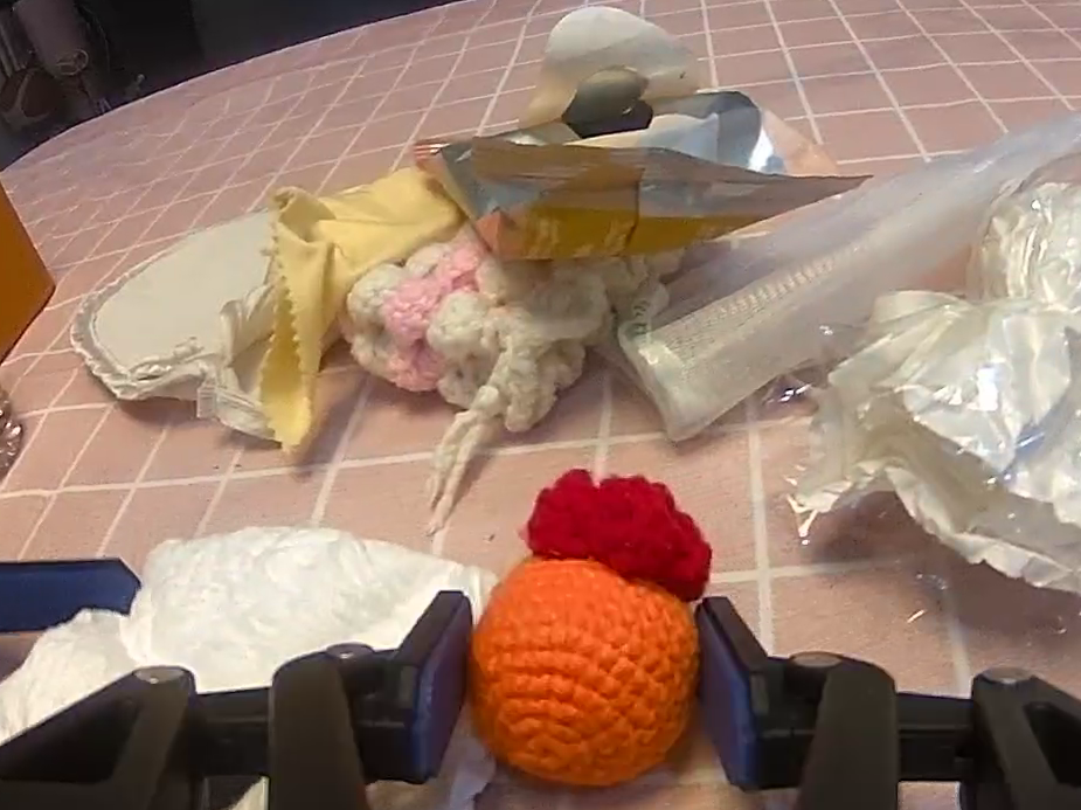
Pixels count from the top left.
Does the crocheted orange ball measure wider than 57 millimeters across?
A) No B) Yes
A) No

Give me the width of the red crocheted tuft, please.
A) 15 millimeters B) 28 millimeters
A) 15 millimeters

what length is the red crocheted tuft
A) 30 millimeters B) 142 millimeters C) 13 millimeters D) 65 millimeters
A) 30 millimeters

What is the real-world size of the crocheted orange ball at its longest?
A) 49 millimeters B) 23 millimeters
A) 49 millimeters

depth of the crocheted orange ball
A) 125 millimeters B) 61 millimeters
A) 125 millimeters

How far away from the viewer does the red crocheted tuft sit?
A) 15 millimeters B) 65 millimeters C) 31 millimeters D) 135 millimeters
D) 135 millimeters

